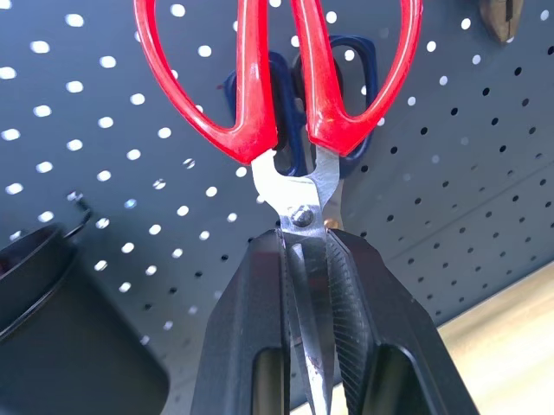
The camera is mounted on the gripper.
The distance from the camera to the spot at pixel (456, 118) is 22 cm.
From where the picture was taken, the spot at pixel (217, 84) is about 18 cm away.
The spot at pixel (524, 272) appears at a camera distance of 30 cm.
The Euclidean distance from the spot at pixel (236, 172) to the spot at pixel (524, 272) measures 27 cm.
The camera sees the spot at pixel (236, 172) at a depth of 21 cm.
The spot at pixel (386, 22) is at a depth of 18 cm.
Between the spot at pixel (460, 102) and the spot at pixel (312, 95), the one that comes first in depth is the spot at pixel (312, 95).
